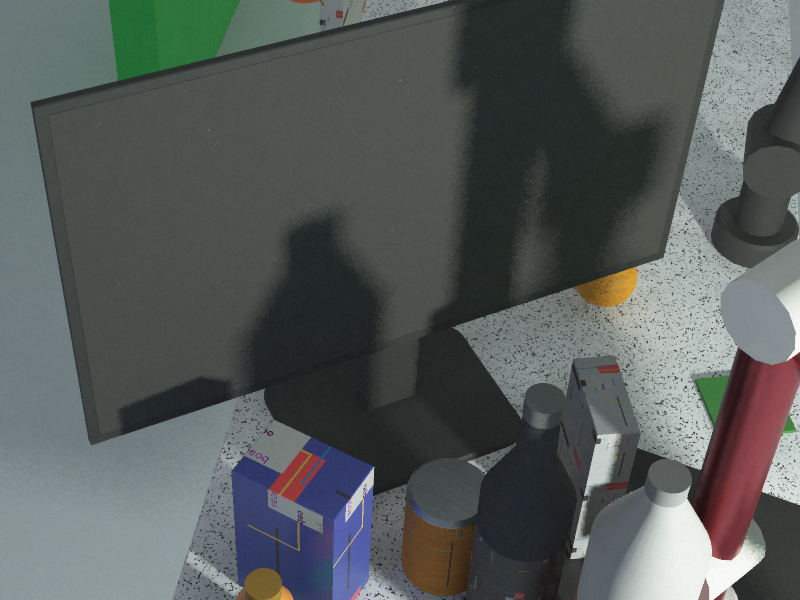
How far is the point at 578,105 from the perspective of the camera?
48.98 inches

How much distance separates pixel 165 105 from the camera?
41.11 inches

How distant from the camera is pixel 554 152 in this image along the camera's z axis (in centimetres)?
127.1

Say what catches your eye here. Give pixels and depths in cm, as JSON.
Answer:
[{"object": "bottle", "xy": [525, 510], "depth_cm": 110.1}, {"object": "monitor", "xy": [364, 212], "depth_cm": 121.3}]

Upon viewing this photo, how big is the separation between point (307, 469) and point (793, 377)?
0.39m

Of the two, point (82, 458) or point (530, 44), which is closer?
point (530, 44)

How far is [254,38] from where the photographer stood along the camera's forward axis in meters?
3.31

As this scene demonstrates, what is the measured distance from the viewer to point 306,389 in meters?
1.44

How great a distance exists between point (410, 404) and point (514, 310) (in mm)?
183

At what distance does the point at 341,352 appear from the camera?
1.32 meters

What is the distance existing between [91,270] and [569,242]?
0.47 meters

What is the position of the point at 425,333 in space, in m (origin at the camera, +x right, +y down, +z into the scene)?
(0.024, 0.032, 1.362)

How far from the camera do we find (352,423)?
55.40 inches

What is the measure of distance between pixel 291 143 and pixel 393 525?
0.40m

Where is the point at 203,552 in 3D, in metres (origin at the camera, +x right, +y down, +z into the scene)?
(-0.177, 0.228, 1.306)

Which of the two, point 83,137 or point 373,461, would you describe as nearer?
point 83,137

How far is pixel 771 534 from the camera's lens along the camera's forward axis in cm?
134.7

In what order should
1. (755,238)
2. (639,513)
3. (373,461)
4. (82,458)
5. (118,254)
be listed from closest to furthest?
(639,513) → (118,254) → (373,461) → (755,238) → (82,458)
